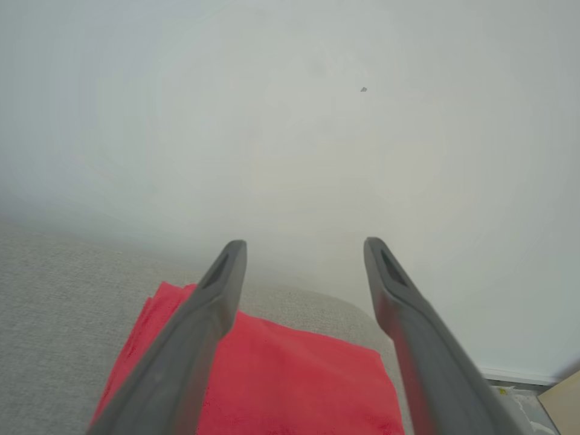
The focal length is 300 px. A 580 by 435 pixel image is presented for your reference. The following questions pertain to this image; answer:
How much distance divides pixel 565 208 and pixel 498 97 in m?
0.208

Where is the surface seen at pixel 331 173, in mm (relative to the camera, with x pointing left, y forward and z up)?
(-51, 361, 55)

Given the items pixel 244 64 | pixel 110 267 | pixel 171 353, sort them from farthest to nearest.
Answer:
pixel 244 64 → pixel 110 267 → pixel 171 353

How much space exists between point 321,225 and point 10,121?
14.44 inches

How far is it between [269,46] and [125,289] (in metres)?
0.261

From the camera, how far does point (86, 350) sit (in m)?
0.202

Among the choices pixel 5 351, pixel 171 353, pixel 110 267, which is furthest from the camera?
pixel 110 267

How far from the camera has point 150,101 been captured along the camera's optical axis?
326 millimetres

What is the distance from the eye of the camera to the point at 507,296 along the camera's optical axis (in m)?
0.460

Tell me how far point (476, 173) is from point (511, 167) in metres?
0.045

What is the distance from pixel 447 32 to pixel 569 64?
0.491 ft

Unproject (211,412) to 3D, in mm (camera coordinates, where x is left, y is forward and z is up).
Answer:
(47, 169, -116)

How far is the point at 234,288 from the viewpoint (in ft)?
0.306

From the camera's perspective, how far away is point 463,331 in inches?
20.05

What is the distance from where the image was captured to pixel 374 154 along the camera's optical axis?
1.143 ft

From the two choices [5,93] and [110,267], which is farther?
[5,93]

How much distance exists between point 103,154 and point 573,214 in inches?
24.55

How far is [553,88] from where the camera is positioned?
1.007 ft

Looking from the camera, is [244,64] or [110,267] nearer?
[110,267]

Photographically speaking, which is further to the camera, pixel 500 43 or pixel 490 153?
pixel 490 153

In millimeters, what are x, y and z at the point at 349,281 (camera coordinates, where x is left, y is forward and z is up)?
(-94, 449, -100)

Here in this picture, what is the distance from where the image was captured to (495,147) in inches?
13.36

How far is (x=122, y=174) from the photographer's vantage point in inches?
14.42
